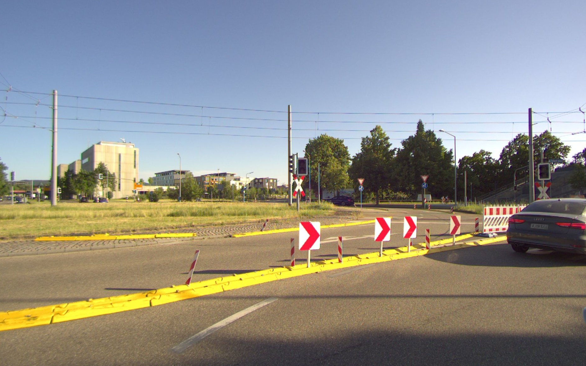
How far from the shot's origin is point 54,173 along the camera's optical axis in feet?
75.8

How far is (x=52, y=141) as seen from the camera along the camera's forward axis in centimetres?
2306

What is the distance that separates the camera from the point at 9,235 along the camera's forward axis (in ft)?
28.0

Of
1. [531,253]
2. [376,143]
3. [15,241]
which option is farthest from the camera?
[376,143]

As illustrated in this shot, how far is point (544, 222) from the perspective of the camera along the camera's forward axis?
20.7 ft

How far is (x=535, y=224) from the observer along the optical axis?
6.81m

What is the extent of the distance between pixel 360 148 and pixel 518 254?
4663cm

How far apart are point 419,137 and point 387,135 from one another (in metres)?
8.13

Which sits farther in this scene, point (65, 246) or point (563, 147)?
point (563, 147)

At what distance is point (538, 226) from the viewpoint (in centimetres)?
674

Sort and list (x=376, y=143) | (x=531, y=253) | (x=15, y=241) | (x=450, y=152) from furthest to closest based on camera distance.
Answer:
1. (x=376, y=143)
2. (x=450, y=152)
3. (x=15, y=241)
4. (x=531, y=253)

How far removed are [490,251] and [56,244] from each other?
1107cm

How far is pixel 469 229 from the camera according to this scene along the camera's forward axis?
12.2 metres

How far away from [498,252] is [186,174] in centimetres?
7522

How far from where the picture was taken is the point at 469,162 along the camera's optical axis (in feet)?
253

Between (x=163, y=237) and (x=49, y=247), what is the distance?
2.56 m

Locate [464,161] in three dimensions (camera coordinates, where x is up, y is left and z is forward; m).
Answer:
(5.16, -43.60, 78.12)

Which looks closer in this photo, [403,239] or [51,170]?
[403,239]

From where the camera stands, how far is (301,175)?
707 inches

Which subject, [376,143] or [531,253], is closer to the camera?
[531,253]

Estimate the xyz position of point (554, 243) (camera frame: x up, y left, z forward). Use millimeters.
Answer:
(-1219, -5458, 6380)

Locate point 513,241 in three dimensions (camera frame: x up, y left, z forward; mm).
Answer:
(-1292, -5020, 6973)

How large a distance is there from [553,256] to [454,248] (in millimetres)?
2102
